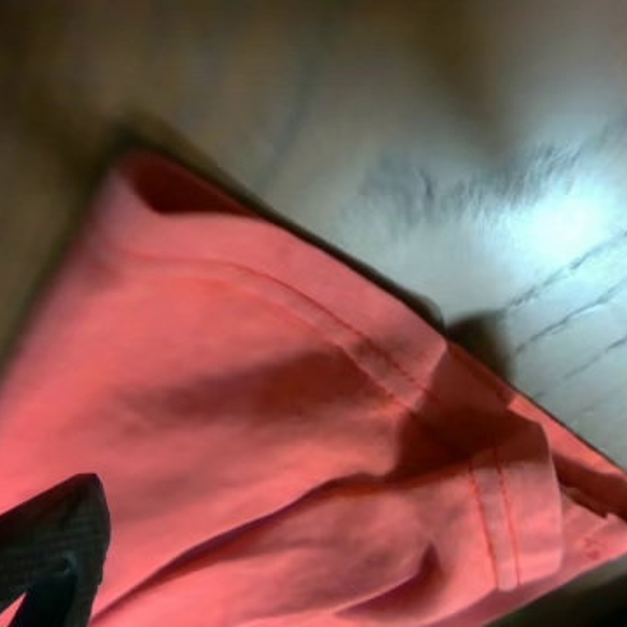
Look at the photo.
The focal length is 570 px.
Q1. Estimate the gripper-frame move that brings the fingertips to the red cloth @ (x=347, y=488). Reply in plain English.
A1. Go 10 mm left, 45 mm down and 57 mm forward.

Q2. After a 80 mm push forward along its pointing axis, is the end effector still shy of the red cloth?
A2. No.

